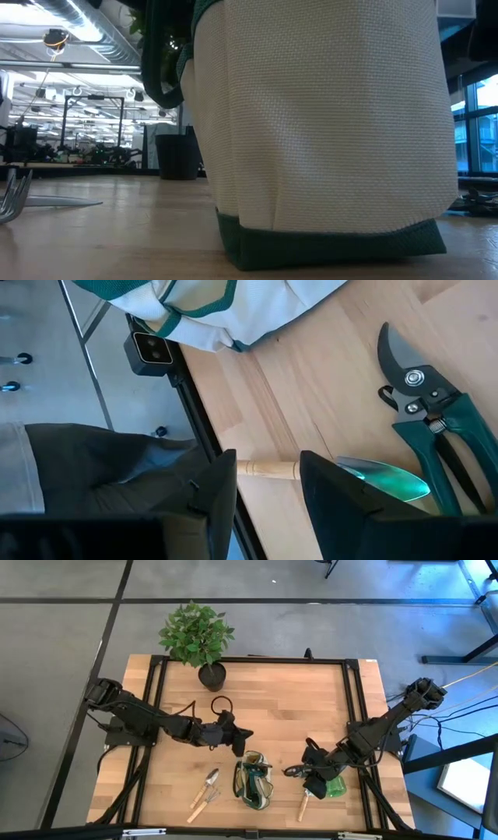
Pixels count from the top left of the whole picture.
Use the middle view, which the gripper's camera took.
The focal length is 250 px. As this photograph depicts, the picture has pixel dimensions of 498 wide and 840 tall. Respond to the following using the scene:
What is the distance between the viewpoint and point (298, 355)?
24.2 centimetres

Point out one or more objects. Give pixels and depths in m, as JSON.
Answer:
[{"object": "wooden handle", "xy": [268, 467], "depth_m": 0.247}]

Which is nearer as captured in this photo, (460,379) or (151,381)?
(460,379)

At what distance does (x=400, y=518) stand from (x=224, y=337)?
21.4cm

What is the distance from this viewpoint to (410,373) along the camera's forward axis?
0.18m

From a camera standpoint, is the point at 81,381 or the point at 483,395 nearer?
the point at 483,395

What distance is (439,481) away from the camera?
175mm

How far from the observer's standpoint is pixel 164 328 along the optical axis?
19.5cm

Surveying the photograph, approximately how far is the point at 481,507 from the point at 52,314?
3.26 meters

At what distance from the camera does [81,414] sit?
7.509ft

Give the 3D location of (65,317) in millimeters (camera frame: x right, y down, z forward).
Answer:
(-1695, -935, 2321)

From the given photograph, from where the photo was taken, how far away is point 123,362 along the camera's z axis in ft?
6.12

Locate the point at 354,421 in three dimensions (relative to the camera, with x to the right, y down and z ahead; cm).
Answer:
(9.2, 0.3, 21.8)

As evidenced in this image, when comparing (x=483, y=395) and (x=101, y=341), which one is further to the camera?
(x=101, y=341)

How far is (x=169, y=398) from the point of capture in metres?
1.60

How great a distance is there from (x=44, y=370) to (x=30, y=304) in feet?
2.43

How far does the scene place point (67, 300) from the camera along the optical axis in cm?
225.8

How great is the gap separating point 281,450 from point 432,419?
13.1cm
